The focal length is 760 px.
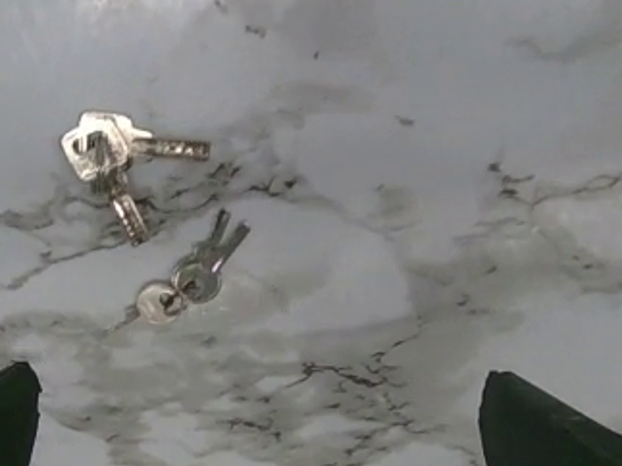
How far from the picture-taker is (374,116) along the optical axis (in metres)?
0.24

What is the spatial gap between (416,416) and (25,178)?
0.517 feet

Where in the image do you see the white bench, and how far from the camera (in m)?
(596, 114), 0.247 m

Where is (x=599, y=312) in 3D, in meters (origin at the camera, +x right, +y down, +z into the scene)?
(0.101, 0.028, 0.265)

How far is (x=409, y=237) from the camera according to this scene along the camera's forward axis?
25.3cm

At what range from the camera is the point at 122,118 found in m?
0.24

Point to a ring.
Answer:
(187, 284)

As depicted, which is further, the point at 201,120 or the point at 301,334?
the point at 301,334

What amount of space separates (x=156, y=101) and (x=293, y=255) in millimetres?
66

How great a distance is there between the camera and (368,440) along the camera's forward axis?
0.27 m

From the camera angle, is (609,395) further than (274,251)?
Yes

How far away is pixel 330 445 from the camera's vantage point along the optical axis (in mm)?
272

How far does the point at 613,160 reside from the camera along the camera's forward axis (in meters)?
0.25

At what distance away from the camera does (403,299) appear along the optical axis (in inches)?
10.19

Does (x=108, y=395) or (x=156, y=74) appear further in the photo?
(x=108, y=395)

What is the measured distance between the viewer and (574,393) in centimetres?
27.3

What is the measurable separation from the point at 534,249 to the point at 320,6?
106mm

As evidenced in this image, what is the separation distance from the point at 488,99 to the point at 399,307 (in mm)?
74

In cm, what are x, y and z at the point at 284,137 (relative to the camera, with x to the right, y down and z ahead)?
(-0.9, -3.0, 24.2)
